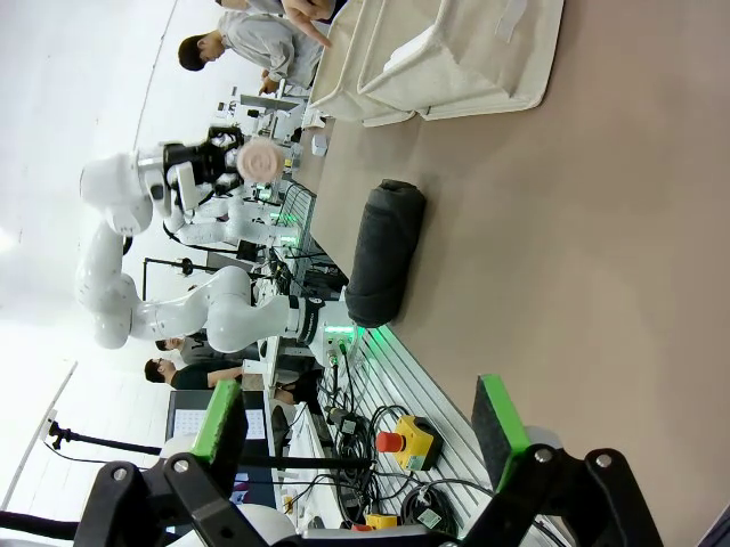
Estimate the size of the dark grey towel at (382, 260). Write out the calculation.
True size ≈ 20.7 cm
Edge pixels: (368, 327), (400, 183)
Apparent size = sqrt((400 - 368)^2 + (327 - 183)^2) = 148 px
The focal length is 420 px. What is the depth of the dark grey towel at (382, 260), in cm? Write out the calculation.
Depth = focal length * true size / apparent size = 420 * 20.7 / 148 = 58.7 cm
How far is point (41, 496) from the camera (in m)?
2.071
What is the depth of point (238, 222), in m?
2.298
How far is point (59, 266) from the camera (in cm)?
410.6
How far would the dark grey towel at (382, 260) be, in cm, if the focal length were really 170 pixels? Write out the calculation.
Depth = focal length * true size / apparent size = 170 * 20.7 / 148 = 23.8 cm
